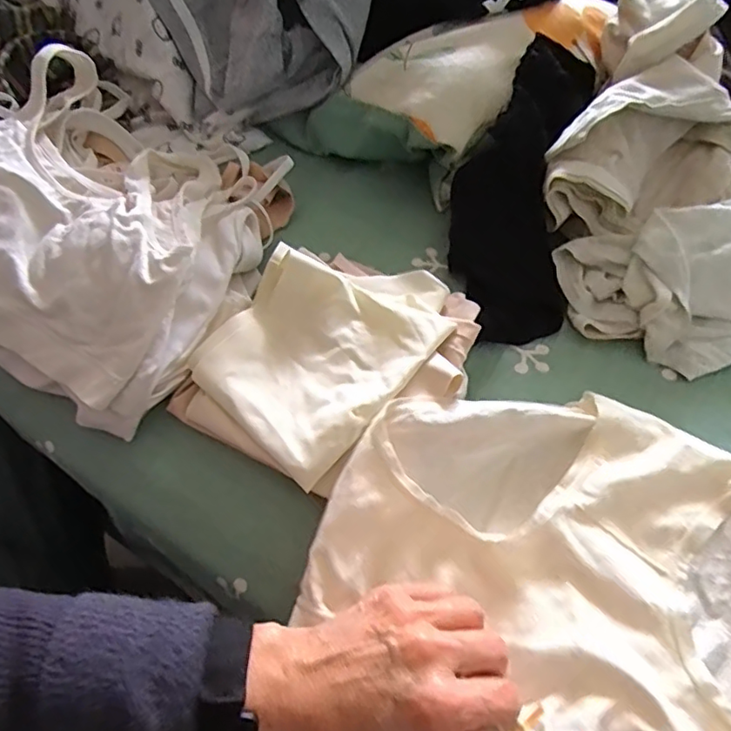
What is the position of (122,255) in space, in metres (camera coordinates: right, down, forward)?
(-0.168, -0.076, 0.372)

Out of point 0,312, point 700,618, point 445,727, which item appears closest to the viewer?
point 445,727

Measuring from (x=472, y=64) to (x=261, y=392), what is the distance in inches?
12.18

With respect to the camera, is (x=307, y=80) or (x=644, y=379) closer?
(x=644, y=379)

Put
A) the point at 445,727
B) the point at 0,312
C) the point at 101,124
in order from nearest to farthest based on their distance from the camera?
1. the point at 445,727
2. the point at 0,312
3. the point at 101,124

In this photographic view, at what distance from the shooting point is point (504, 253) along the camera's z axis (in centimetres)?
45.0

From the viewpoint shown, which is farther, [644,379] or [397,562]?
[644,379]

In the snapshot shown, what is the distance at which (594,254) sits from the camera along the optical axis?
433 millimetres

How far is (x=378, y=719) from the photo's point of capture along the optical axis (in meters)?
0.269

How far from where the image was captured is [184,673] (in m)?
0.262

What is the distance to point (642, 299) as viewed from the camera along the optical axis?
41.3cm

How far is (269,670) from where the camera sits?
280 millimetres

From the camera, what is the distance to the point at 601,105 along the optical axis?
0.414 m

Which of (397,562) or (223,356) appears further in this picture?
(223,356)

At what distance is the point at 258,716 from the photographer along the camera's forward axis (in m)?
0.271

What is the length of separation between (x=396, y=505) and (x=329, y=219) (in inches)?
10.04

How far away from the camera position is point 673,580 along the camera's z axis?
35.1 centimetres

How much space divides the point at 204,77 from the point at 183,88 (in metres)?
0.031

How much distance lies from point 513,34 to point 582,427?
1.040 ft

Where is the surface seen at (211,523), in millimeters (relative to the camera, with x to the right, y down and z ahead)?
(-108, 110, 385)

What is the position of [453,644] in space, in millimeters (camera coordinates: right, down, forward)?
(43, 138, 286)

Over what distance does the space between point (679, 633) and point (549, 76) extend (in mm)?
388

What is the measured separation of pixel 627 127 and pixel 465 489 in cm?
29.8
